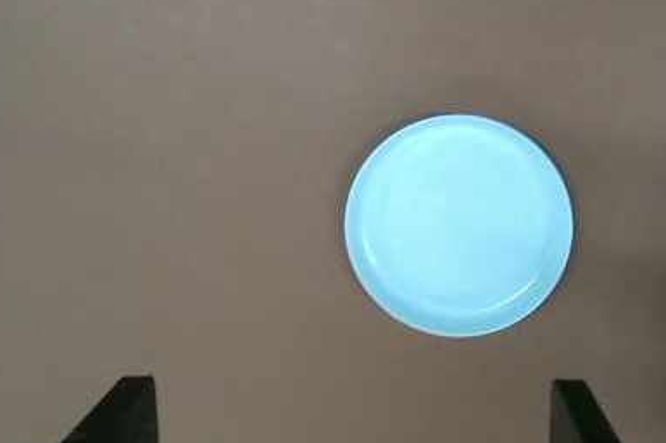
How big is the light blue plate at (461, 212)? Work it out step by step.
Physical size ≈ 18.7 cm
Edges: (345, 226), (573, 226)
Size in the image = 573 - 345 = 228 px
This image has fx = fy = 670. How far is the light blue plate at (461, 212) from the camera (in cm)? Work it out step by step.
Depth = focal length * physical size / size in the image = 670 * 18.7 / 228 = 55.0 cm
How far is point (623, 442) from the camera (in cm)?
57.5
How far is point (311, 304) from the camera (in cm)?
58.7
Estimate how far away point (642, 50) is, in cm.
53.4
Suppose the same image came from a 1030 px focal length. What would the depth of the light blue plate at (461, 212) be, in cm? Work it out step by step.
Depth = focal length * physical size / size in the image = 1030 * 18.7 / 228 = 84.5 cm
